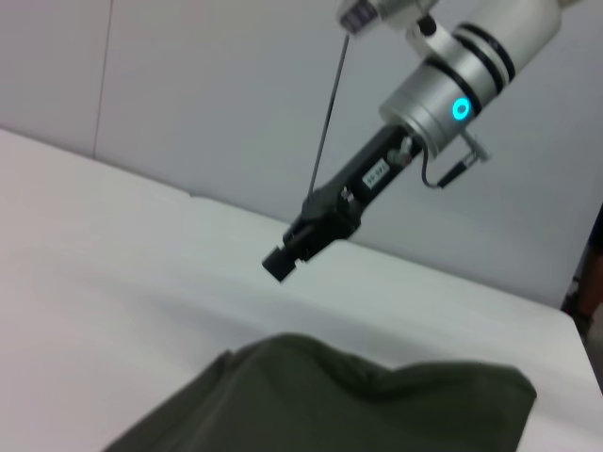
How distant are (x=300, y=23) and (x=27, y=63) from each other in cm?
46.5

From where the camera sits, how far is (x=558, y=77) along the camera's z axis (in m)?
0.731

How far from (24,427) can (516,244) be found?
25.66 inches

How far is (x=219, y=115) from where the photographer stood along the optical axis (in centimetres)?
87.5

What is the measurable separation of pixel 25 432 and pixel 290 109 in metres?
0.597

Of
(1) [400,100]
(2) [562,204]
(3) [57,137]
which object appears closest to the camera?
(1) [400,100]

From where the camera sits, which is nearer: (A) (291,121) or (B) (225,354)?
(B) (225,354)

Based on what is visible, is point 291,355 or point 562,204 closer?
point 291,355

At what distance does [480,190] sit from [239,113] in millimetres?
366

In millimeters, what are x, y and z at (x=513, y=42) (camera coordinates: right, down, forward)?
(150, -129, 400)

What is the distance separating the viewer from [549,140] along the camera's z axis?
751mm

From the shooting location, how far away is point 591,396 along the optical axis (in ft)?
1.839

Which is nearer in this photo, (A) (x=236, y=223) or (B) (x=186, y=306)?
(B) (x=186, y=306)

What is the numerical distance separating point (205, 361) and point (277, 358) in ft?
0.195

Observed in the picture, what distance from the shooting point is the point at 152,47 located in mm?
879

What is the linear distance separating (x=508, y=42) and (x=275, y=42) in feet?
1.572

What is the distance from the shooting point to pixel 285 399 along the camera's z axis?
17.14 inches

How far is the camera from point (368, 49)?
0.791m

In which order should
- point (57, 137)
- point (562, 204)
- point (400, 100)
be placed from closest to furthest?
point (400, 100), point (562, 204), point (57, 137)

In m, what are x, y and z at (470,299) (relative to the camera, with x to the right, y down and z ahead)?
(0.225, 0.090, 0.741)

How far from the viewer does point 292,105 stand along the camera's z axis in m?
0.839

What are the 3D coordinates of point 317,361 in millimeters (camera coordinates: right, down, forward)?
(19, 110, 481)

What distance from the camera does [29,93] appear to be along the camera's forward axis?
96.1cm
